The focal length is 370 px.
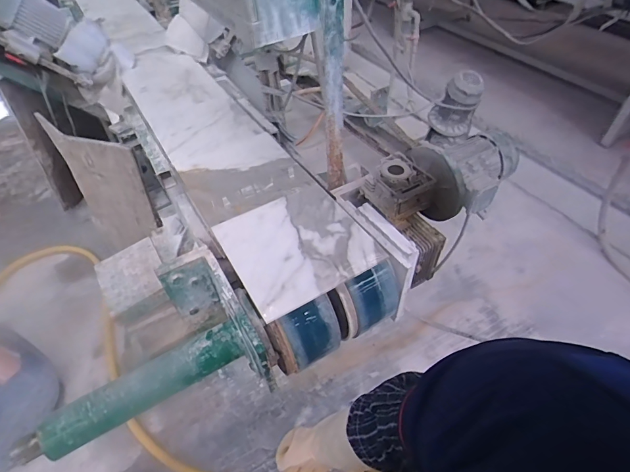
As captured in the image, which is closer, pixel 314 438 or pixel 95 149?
pixel 314 438

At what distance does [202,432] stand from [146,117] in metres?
1.097

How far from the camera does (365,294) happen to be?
82.8 centimetres

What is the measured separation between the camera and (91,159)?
131.9 centimetres

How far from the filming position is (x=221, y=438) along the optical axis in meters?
1.297

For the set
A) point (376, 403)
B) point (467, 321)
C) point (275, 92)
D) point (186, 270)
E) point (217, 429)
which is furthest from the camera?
point (467, 321)

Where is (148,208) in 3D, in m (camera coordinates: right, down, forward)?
(-0.636, -0.105, 1.427)

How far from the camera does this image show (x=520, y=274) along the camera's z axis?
5.248 feet

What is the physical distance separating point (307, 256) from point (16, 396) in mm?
1029

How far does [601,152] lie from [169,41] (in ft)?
6.700

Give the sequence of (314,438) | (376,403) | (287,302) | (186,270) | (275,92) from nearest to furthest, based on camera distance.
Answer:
(376,403) → (314,438) → (287,302) → (186,270) → (275,92)

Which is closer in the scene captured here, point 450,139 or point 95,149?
point 95,149

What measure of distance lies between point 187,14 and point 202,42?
109mm

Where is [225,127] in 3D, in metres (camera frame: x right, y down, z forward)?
(-0.285, -0.345, 1.180)

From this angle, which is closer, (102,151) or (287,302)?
(287,302)

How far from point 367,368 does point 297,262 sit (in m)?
0.782

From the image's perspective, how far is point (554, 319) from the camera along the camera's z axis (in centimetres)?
152.5

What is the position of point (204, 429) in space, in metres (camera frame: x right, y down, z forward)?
(-0.387, 0.680, 1.307)

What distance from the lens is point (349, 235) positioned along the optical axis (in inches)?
33.69

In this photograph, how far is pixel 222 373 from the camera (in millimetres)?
1414

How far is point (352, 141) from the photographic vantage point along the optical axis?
2.004 meters

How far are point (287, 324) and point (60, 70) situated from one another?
1.326m

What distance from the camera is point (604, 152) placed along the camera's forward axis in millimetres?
1766
